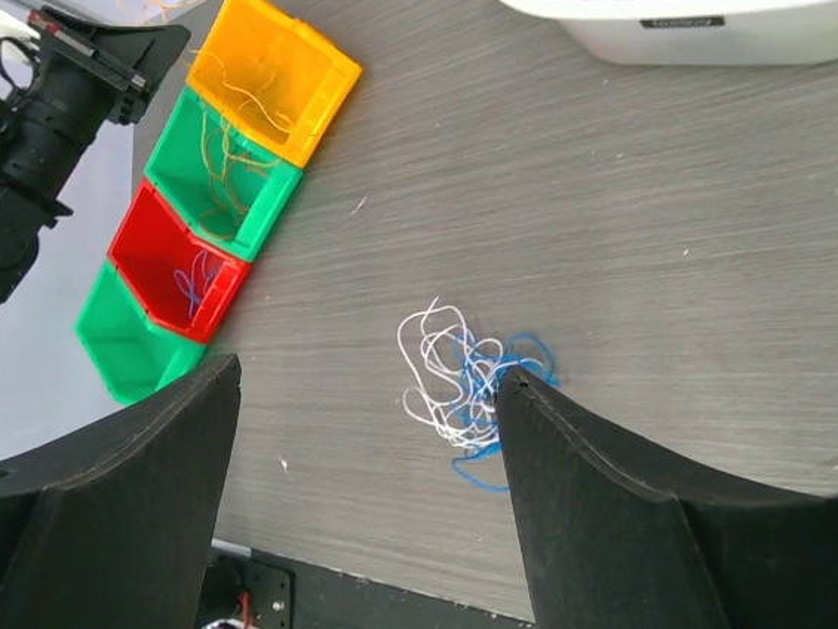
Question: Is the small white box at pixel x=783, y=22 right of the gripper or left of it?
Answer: Should be right.

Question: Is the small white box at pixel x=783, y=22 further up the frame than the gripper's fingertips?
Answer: Yes.

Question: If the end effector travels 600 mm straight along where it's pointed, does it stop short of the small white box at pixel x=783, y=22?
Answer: No.

